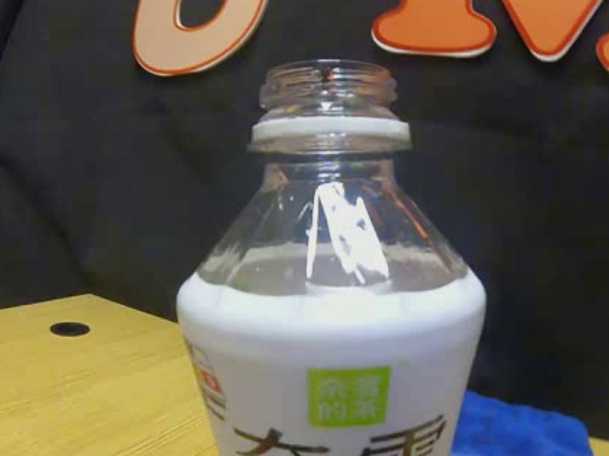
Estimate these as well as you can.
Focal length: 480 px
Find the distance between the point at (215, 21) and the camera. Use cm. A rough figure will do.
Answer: 44 cm
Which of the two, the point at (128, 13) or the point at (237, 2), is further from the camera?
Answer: The point at (128, 13)
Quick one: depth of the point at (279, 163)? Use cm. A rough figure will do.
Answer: 8 cm
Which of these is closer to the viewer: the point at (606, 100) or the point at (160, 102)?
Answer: The point at (606, 100)
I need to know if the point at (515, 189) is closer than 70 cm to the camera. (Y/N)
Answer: Y
